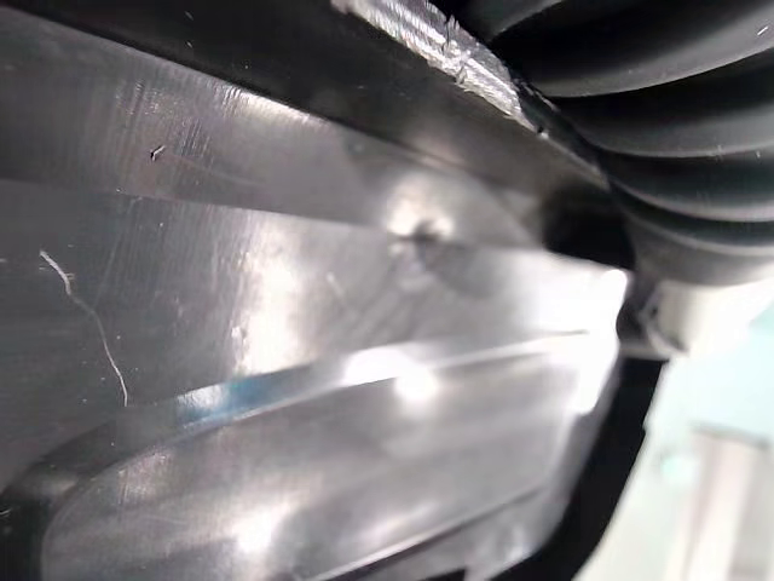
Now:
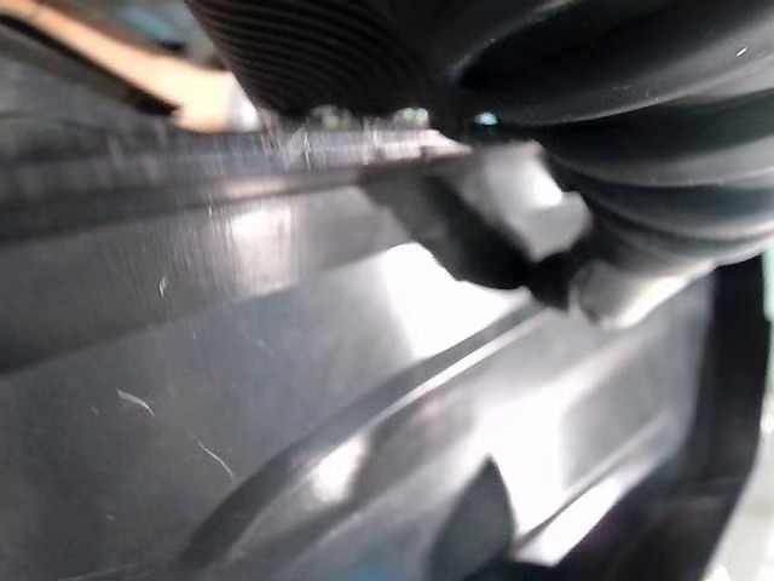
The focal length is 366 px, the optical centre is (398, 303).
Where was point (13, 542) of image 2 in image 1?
out of view
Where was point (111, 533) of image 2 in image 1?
out of view
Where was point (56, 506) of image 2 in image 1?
out of view
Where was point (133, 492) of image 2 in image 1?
out of view
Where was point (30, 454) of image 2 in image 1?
out of view
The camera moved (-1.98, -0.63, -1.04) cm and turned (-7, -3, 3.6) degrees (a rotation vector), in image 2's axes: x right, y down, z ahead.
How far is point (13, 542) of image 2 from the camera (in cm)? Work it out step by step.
In image 1: out of view, so can't triangulate
Depth ≈ 5.3 cm
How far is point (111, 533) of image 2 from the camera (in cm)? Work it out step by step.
In image 1: out of view, so can't triangulate
Depth ≈ 5.9 cm
